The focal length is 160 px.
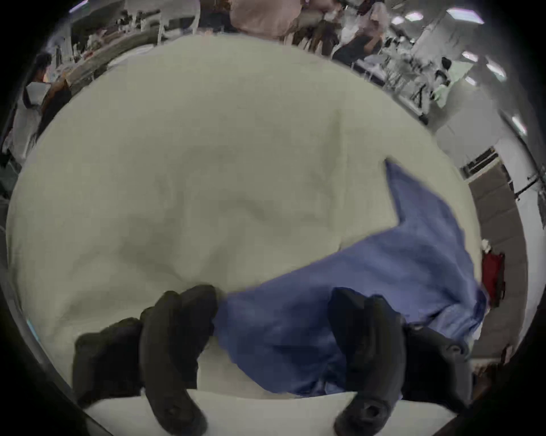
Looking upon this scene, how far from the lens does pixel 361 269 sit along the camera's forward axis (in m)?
0.130

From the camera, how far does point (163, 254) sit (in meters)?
0.098

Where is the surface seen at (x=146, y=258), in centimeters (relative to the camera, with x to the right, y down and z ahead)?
(-9.3, 3.0, 9.3)

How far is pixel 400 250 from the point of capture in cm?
16.1

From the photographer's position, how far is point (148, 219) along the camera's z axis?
10.2 centimetres

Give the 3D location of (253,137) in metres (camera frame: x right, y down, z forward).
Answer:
(-0.020, -0.085, 0.154)

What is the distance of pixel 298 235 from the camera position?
0.128m

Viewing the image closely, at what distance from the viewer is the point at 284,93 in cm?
20.6

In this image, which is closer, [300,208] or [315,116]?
[300,208]

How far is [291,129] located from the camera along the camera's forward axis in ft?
0.566

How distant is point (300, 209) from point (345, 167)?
8.8 cm

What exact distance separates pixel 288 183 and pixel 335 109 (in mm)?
200

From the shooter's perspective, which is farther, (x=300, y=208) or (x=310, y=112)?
(x=310, y=112)

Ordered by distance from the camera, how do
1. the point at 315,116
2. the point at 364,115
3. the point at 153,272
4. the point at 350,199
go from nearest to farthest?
the point at 153,272, the point at 350,199, the point at 315,116, the point at 364,115

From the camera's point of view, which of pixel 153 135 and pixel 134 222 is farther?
pixel 153 135

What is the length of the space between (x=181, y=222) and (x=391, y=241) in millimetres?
220

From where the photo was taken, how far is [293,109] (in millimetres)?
191

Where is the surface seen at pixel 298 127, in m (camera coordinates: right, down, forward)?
(0.031, -0.113, 0.178)

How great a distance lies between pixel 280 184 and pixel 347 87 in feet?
1.294

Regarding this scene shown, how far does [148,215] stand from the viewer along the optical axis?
0.104 m

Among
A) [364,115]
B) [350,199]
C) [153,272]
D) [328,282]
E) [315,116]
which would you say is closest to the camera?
[153,272]

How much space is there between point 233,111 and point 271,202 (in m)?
0.129

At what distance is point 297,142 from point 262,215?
97mm
